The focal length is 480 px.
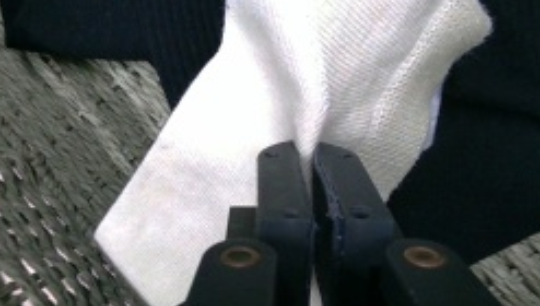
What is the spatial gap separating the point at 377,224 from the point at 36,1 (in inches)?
6.28

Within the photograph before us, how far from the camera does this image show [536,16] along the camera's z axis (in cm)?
16.3

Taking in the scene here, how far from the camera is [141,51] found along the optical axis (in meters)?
0.177

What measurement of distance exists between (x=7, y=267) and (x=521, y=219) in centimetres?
17.3

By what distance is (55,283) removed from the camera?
0.496 feet

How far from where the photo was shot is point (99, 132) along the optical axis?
0.621ft

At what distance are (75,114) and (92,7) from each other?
4.3 cm

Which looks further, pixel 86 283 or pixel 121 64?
pixel 121 64

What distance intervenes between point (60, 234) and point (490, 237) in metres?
0.158

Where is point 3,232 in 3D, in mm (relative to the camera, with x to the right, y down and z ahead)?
(-84, 25, 147)

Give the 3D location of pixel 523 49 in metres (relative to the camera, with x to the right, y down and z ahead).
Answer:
(0.086, -0.035, 0.163)

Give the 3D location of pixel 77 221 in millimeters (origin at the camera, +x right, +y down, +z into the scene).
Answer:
(-77, 28, 189)

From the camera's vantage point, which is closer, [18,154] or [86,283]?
[86,283]

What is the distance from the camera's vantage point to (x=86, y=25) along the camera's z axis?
6.88 inches

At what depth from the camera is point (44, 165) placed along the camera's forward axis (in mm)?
192

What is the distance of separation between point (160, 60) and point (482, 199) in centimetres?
12.8

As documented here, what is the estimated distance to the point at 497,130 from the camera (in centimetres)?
16.9

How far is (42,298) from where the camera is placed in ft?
0.461

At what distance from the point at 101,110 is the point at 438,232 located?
0.138 metres

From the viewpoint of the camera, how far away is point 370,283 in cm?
7.6
